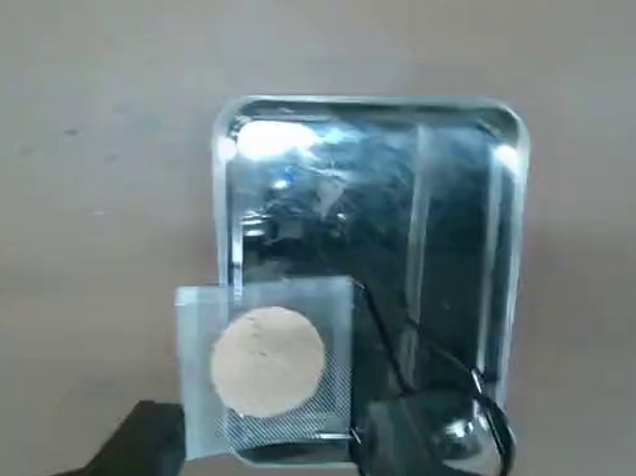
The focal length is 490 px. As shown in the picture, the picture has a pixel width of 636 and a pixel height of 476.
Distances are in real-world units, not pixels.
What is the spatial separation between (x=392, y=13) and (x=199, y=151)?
0.159 metres

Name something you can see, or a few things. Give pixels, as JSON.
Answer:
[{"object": "black wire stand", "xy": [508, 442]}]

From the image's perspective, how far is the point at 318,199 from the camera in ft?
1.130

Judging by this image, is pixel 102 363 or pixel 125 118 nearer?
pixel 125 118

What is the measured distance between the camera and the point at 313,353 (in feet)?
1.149

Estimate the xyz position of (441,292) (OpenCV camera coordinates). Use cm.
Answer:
(9.1, 4.0, 35.7)

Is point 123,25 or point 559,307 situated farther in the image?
point 559,307

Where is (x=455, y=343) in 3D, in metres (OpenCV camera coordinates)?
(0.103, 0.080, 0.363)

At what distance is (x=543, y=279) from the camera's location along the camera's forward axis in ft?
1.176

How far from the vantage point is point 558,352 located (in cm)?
36.7

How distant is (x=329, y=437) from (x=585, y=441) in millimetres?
203

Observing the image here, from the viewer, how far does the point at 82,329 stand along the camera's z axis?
35.1 cm

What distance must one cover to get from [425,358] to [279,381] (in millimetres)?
111

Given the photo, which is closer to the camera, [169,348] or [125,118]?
[125,118]

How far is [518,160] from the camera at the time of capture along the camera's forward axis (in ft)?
1.071

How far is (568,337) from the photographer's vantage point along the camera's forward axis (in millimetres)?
366

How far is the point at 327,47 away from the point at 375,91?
0.043 meters

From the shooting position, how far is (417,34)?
0.332m
